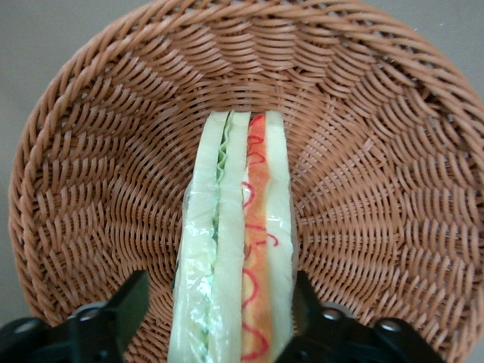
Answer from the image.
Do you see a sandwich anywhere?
yes
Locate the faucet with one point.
I can't spot any faucet.
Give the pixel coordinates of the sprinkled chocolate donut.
I can't tell, because I don't see any sprinkled chocolate donut.
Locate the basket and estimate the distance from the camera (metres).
(99, 189), 0.211 metres
